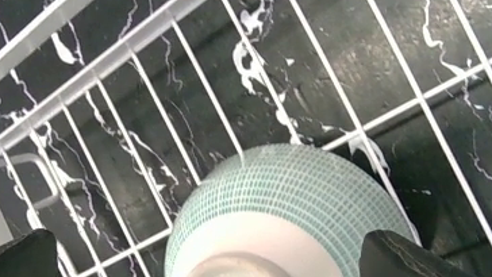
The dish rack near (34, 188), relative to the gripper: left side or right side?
Left, that's it.

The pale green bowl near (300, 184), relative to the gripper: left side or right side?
Right, that's it.

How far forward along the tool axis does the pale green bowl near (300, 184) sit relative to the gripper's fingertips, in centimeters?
Close to 4.3 cm.

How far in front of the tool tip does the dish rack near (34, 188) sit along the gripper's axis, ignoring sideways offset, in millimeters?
About 142 mm, forward only.

